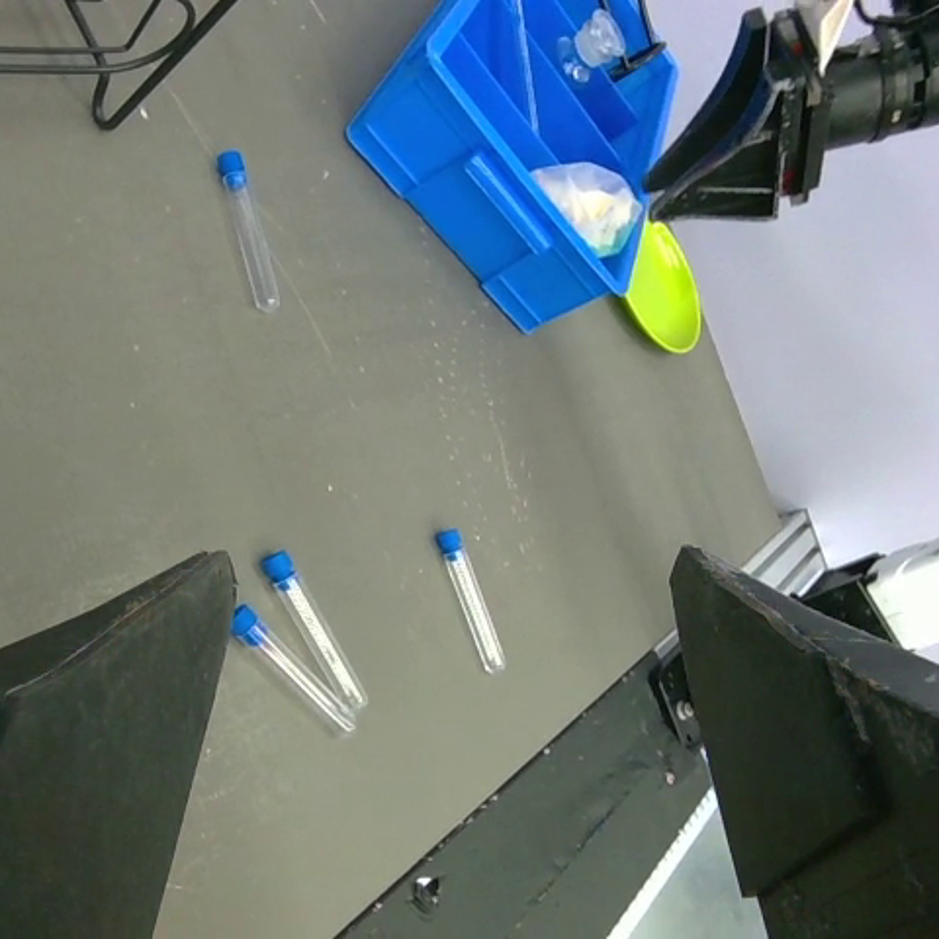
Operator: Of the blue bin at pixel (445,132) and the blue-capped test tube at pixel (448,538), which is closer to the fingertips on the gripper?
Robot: The blue-capped test tube.
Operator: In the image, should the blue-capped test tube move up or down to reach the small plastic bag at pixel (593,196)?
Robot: Up.
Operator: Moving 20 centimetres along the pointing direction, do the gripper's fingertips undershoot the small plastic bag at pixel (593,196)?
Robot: Yes.
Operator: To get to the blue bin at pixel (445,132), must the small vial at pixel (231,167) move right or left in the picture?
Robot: Right.
